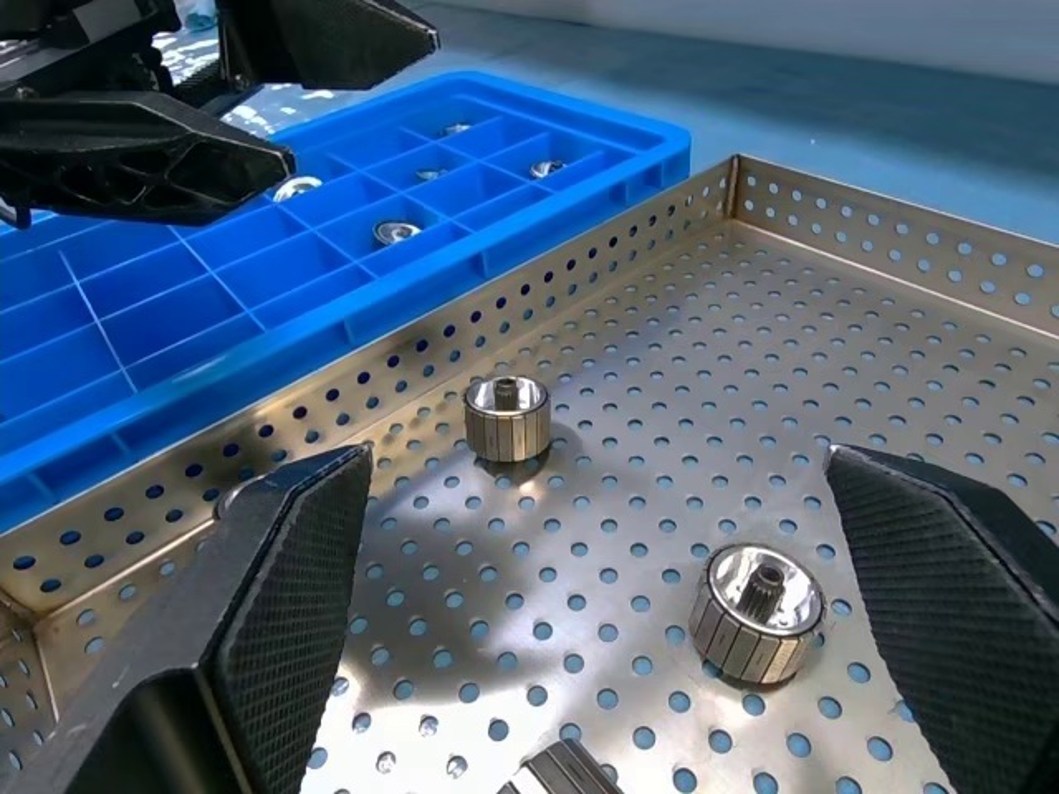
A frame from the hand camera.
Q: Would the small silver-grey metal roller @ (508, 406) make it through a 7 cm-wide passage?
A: Yes.
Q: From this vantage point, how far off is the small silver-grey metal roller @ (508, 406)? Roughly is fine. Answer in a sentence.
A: The small silver-grey metal roller @ (508, 406) has a depth from the camera of 26 cm.
